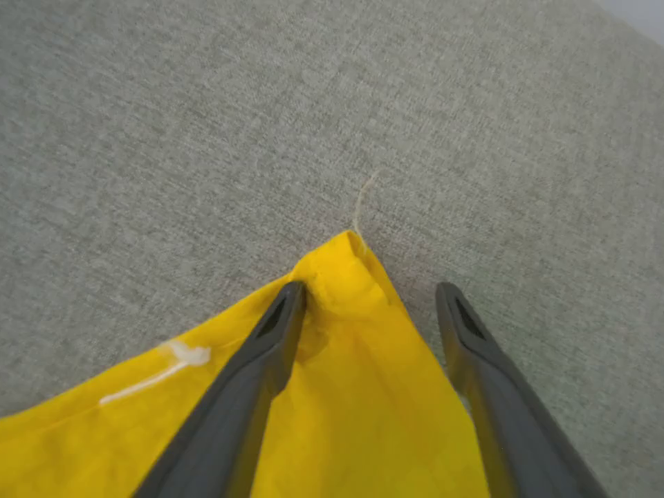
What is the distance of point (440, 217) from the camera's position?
0.387 ft

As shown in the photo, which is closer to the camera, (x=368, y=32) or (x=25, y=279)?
(x=25, y=279)

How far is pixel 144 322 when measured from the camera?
10.7 centimetres

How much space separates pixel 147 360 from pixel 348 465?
0.068m

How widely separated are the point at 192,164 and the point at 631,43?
0.205 metres

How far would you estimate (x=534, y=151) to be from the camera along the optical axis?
126 millimetres

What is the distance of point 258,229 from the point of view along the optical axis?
11.3 cm

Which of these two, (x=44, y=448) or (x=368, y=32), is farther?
(x=368, y=32)

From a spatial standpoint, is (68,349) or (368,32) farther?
(368,32)

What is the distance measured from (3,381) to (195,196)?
76mm

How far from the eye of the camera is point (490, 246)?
118 millimetres

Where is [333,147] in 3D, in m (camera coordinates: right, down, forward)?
(0.000, -0.035, 0.119)

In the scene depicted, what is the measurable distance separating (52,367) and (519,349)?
14.6 cm

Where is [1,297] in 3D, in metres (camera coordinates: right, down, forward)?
(-0.097, 0.014, 0.106)

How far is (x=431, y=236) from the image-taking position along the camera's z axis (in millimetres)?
117

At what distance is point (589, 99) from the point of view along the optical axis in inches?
5.28

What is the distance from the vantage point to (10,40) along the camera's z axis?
0.387 ft
